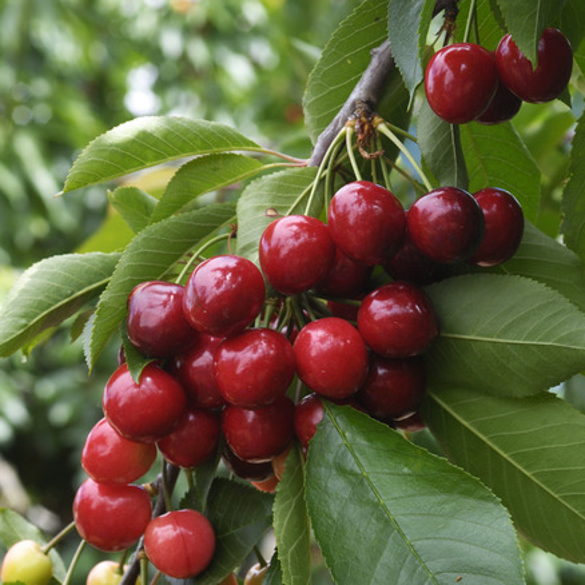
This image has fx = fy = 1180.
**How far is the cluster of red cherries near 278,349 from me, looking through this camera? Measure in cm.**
33.7

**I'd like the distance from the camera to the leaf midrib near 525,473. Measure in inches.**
13.2

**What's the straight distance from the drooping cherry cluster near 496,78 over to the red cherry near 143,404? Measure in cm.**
14.4

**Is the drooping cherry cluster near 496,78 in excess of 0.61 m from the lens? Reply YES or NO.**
NO

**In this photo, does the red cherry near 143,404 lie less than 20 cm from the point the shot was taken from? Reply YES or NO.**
NO

